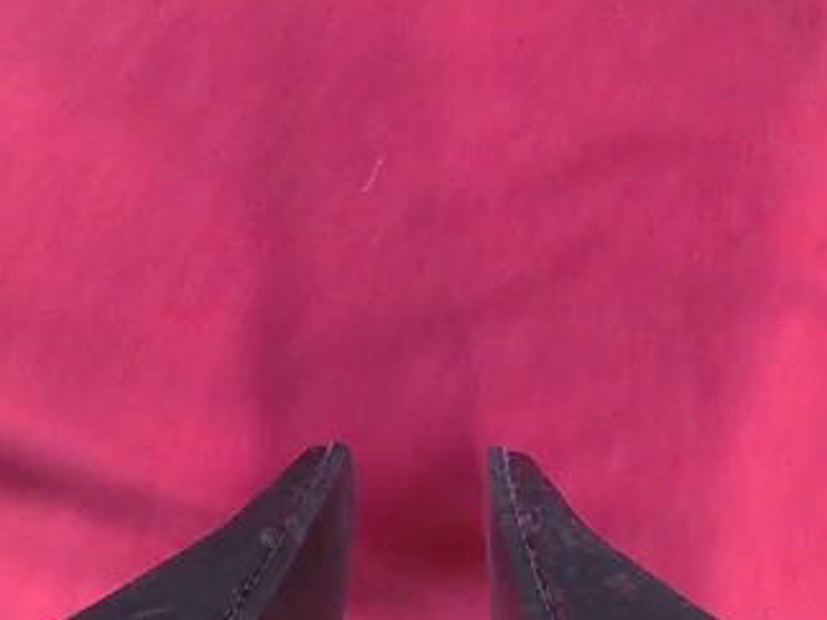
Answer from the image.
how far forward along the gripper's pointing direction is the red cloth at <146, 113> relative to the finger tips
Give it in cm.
3.4
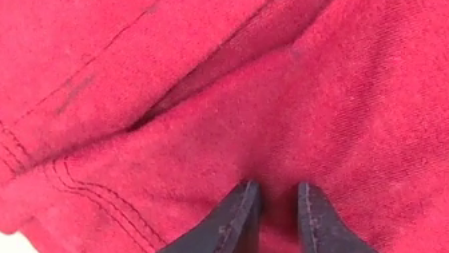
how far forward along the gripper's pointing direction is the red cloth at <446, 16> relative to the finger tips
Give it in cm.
1.9
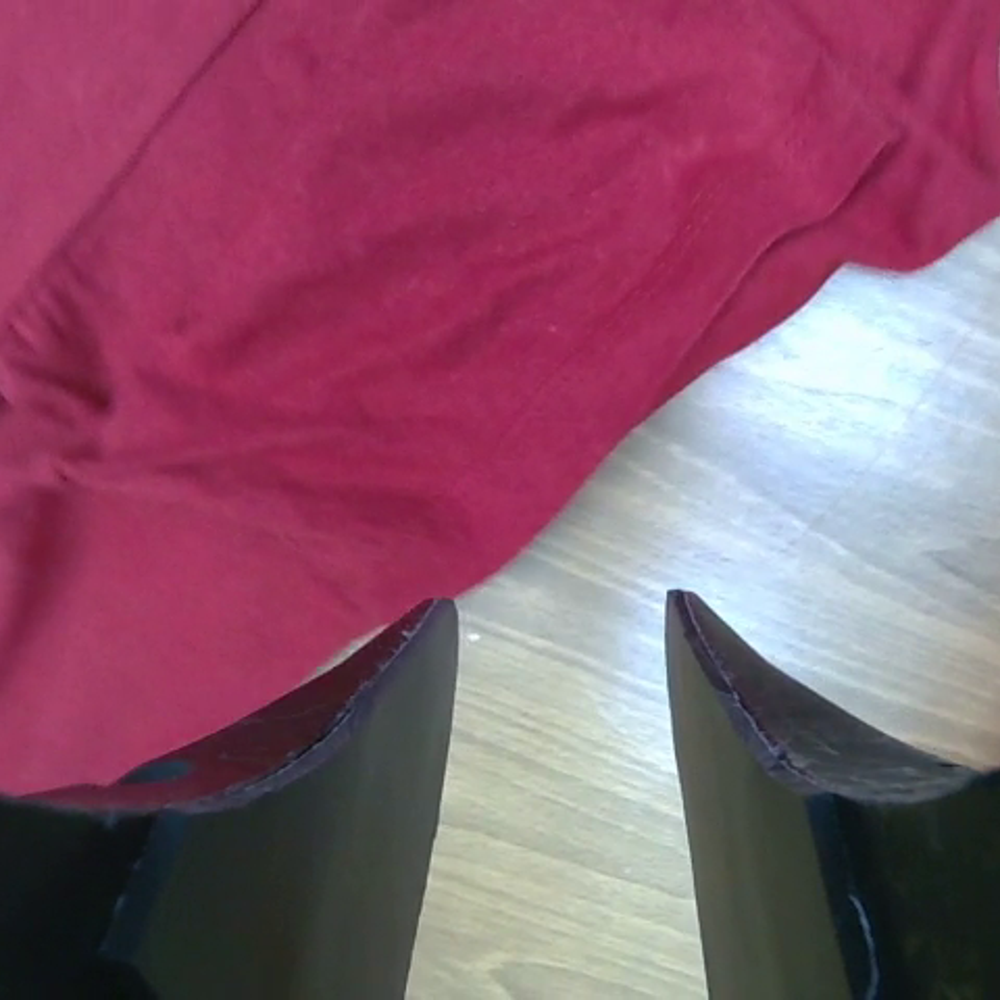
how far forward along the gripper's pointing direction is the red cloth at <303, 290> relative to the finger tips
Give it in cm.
11.0
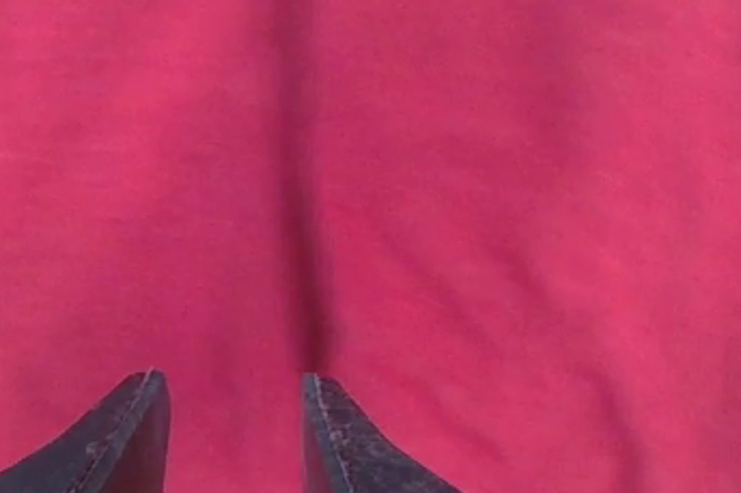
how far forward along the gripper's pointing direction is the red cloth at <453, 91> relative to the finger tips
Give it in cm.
6.9
